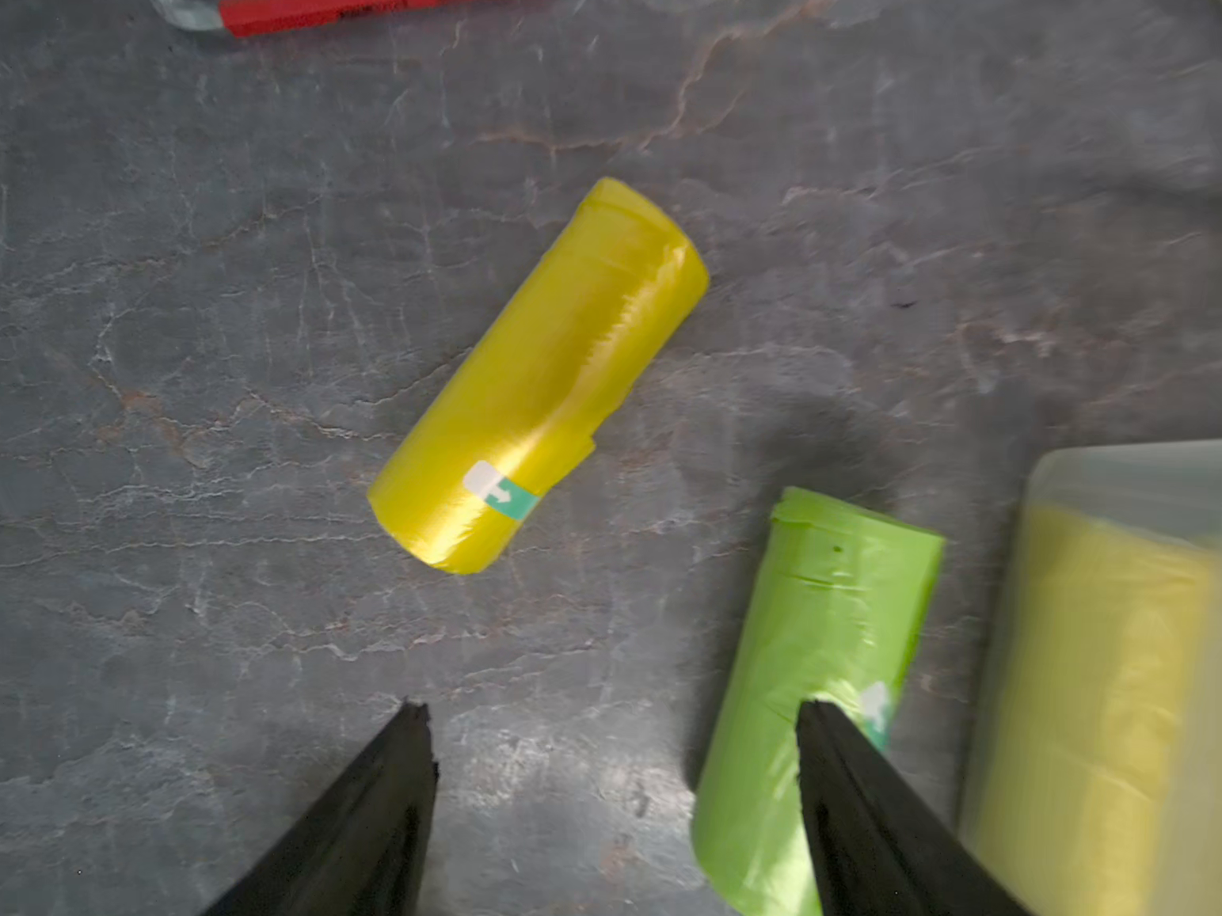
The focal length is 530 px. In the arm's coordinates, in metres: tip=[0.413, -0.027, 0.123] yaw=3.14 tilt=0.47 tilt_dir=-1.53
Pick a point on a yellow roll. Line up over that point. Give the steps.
Yellow roll: pixel (501, 435)
Spot straight below the gripper: (613, 579)
Offset right in the picture: about -0.034 m
Offset up in the picture: about 0.053 m
Picture right, in the arm's axes = (cos(yaw), sin(yaw)) = (cos(3.14), sin(3.14)) = (-1.000, 0.002)
Picture up, in the arm's axes = (-sin(yaw), cos(yaw)) = (-0.002, -1.000)
Move = offset right * picture right + offset up * picture up = -0.034 * (-1.000, 0.002) + 0.053 * (-0.002, -1.000) = (0.034, -0.053) m
Goal = tip + move = (0.413, -0.027) + (0.034, -0.053) = (0.447, -0.080) m
Length of the move = sqrt(0.034^2 + (-0.053)^2) = 0.063 m
Lined up to begin with (within 0.02 m)? 0.063 >= 0.02, so no
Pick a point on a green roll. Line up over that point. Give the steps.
Green roll: pixel (850, 567)
Spot straight below the gripper: (613, 579)
Offset right in the picture: about 0.073 m
Offset up in the picture: about 0.014 m
Picture right, in the arm's axes = (cos(yaw), sin(yaw)) = (cos(3.14), sin(3.14)) = (-1.000, 0.002)
Picture up, in the arm's axes = (-sin(yaw), cos(yaw)) = (-0.002, -1.000)
Move = offset right * picture right + offset up * picture up = 0.073 * (-1.000, 0.002) + 0.014 * (-0.002, -1.000) = (-0.073, -0.014) m
Goal = tip + move = (0.413, -0.027) + (-0.073, -0.014) = (0.340, -0.041) m
Length of the move = sqrt((-0.073)^2 + (-0.014)^2) = 0.074 m
Lined up to begin with (within 0.02 m)? 0.074 >= 0.02, so no
